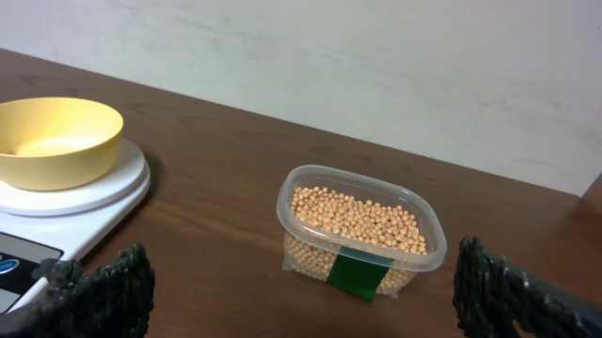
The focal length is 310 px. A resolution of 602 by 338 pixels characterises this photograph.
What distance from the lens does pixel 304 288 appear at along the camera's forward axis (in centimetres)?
29.1

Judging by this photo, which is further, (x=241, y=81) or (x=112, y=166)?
(x=241, y=81)

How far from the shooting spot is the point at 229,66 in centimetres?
58.2

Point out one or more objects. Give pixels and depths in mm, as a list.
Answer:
- bowl [55, 139]: 323 mm
- tub [410, 257]: 256 mm
- beans [356, 215]: 314 mm

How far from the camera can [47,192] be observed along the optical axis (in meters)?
0.270

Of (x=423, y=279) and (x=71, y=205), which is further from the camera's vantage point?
(x=423, y=279)

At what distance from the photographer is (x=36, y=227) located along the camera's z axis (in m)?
0.262

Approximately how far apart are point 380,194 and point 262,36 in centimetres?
37.1

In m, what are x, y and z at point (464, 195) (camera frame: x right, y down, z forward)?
(0.282, 0.048, 0.515)

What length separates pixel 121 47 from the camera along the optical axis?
583mm

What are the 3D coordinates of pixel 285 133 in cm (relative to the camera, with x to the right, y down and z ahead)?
(-2.3, -6.3, 57.2)

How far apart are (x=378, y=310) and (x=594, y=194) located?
63.9cm

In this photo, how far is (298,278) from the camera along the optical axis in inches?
11.79

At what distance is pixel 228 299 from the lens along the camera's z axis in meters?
0.266

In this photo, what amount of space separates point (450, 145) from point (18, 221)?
0.666 m

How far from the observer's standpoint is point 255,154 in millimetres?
486

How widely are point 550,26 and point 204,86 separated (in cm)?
62.0

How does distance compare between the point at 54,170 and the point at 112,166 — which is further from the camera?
the point at 112,166
